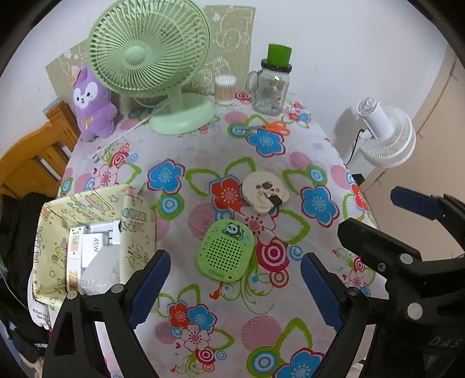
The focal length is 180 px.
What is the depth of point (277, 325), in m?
0.20
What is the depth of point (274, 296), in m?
0.23
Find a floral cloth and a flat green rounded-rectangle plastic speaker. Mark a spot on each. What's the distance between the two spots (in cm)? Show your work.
Floral cloth: at (203, 319), depth ~ 20.7 cm
Flat green rounded-rectangle plastic speaker: at (225, 251), depth ~ 24.7 cm
Gap across the image ~ 9.8 cm
Depth gap = 24.7 - 20.7 = 4.0 cm
Straight-line distance = sqrt(gap across the image**2 + depth gap**2) = sqrt(9.8**2 + 4.0**2) = 10.6 cm
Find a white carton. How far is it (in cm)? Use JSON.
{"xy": [96, 247], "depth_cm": 21.0}
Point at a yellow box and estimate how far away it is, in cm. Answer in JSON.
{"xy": [136, 220], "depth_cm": 19.1}
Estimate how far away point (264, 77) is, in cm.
32.7
